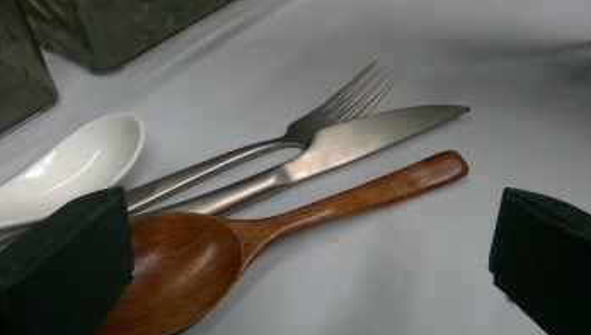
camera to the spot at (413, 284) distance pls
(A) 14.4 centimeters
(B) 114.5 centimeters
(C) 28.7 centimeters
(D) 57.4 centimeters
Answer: A
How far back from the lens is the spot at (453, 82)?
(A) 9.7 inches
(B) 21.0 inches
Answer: A
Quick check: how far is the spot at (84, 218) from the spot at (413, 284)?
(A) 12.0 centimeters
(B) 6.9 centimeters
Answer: A
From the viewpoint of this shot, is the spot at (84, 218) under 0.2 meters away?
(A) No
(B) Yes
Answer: B
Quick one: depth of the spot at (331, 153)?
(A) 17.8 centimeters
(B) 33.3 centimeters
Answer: A
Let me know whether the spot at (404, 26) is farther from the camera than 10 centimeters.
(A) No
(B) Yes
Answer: B
